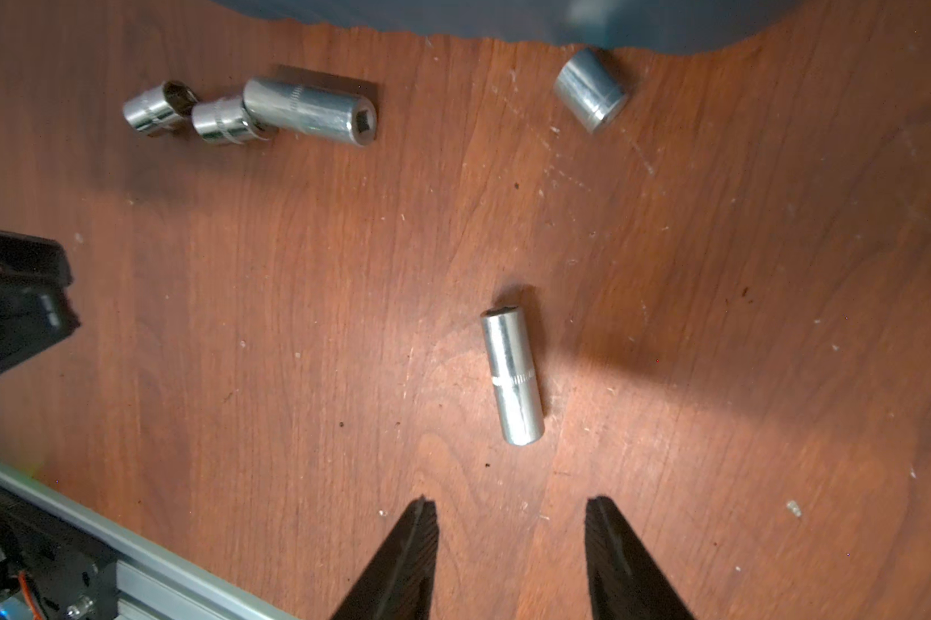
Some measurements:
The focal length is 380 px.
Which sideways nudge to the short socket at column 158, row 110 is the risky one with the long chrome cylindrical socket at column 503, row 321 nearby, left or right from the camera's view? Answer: right
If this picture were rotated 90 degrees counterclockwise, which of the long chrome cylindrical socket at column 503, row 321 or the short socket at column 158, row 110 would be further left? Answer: the short socket
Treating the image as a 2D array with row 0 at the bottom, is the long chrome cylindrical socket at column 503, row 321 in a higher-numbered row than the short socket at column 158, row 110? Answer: no
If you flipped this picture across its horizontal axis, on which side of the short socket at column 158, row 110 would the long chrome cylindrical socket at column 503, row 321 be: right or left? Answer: right
